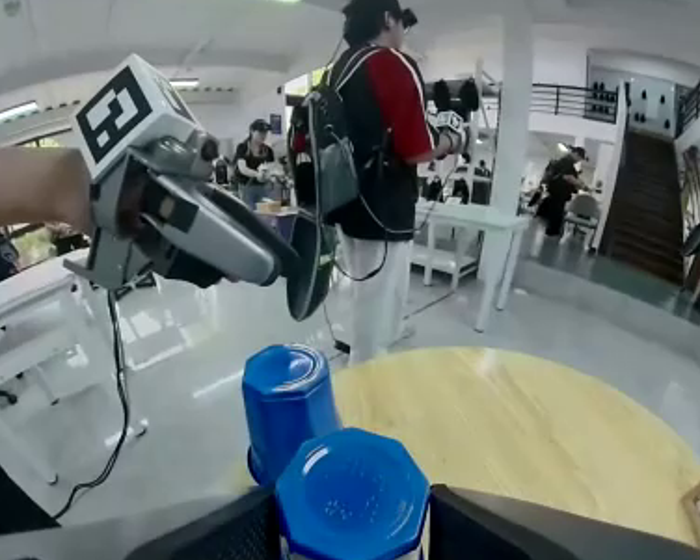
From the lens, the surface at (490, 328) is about six feet away.
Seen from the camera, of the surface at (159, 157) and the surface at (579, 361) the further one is the surface at (579, 361).
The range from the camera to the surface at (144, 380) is five feet.
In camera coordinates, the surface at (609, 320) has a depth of seven feet.
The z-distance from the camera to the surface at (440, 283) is nine feet.
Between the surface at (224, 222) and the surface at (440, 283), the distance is nine feet.
